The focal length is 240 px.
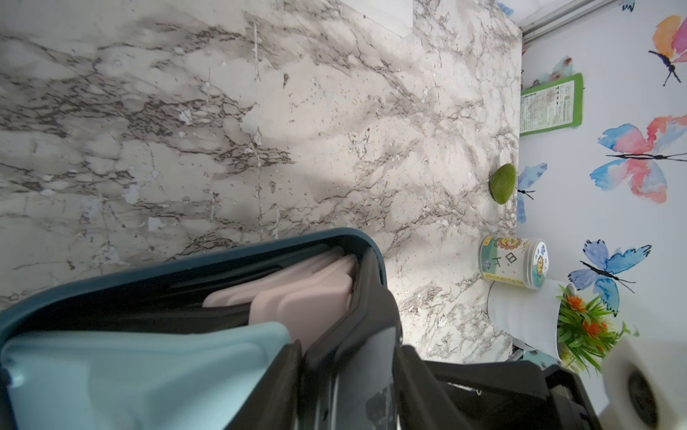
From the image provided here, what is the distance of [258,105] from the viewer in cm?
21.7

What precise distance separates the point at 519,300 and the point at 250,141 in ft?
1.665

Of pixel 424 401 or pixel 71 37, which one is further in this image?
pixel 71 37

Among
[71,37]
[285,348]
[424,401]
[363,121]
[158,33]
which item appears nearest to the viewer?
[424,401]

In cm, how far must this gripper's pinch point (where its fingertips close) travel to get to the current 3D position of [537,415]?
12.6

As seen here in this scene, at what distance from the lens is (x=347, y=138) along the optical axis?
27.6cm

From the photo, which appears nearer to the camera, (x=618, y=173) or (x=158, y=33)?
(x=158, y=33)

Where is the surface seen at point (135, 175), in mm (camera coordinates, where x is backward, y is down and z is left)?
(-172, -29, 151)

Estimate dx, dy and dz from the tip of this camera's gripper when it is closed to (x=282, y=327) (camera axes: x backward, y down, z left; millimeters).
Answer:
(-17, -3, 30)

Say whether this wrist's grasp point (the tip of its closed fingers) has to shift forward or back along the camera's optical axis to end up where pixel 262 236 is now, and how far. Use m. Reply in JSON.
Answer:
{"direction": "forward", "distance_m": 0.130}

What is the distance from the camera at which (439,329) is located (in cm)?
40.0

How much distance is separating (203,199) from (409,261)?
10.53 inches

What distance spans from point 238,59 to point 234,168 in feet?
0.286

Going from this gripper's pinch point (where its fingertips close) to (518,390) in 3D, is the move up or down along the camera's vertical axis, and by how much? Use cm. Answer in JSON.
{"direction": "down", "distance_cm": 3.9}

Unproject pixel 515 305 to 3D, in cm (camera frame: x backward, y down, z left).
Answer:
(-44.8, 15.1, -31.5)

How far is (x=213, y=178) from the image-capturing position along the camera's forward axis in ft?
0.655

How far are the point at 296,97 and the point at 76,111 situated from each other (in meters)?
0.156

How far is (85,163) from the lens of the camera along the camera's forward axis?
15.7 cm

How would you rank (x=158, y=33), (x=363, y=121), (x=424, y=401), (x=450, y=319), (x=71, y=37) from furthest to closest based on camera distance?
1. (x=450, y=319)
2. (x=363, y=121)
3. (x=158, y=33)
4. (x=71, y=37)
5. (x=424, y=401)

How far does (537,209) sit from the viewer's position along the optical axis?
587 millimetres

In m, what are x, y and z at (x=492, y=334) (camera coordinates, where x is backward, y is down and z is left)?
(-0.518, 0.233, -0.314)

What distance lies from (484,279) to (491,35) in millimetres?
446

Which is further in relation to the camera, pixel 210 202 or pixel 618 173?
pixel 618 173

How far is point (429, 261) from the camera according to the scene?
37.6 centimetres

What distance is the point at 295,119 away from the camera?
23.8 centimetres

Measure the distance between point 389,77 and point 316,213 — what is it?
195 millimetres

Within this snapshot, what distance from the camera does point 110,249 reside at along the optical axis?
6.52 inches
